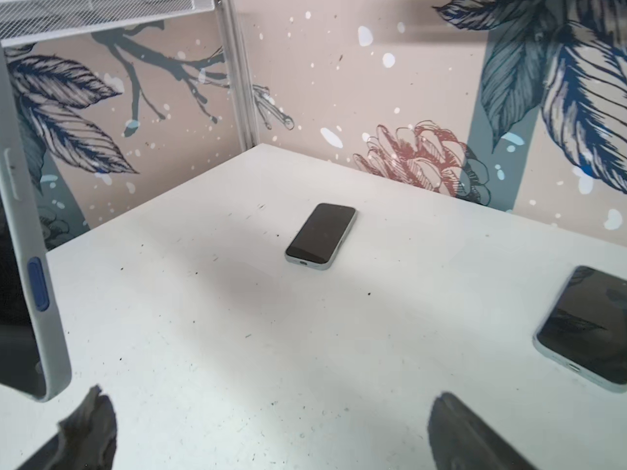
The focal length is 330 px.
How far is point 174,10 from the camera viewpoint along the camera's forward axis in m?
0.592

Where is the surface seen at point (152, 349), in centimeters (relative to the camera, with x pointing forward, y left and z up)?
(39.0, 19.9, -13.2)

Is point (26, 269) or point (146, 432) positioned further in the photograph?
point (146, 432)

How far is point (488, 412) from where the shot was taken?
0.327 m

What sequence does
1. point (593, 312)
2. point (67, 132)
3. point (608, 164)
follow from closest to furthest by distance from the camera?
1. point (593, 312)
2. point (608, 164)
3. point (67, 132)

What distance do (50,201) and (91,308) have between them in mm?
300

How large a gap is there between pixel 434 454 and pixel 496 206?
22.14 inches

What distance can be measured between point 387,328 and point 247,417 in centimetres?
18.1

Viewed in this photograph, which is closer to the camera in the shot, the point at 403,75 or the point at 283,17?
the point at 403,75

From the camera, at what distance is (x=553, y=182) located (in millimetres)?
522

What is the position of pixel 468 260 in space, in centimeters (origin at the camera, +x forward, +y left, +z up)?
(48.3, -20.9, -3.1)

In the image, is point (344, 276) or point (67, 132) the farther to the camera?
point (67, 132)

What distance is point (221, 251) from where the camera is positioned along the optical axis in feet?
1.732

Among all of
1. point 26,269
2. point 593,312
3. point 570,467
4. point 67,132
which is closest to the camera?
point 26,269

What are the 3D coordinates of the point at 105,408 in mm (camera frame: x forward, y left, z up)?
(84, 56, -44)

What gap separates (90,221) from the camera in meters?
0.664

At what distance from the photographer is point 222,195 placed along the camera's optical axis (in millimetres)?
673

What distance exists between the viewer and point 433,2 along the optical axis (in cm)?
51.0

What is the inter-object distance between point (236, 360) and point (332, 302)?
137 millimetres

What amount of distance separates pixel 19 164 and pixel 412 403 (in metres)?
0.350

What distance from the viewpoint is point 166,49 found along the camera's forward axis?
0.673m

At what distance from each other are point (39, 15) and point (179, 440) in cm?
61.5

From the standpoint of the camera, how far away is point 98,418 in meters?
0.081
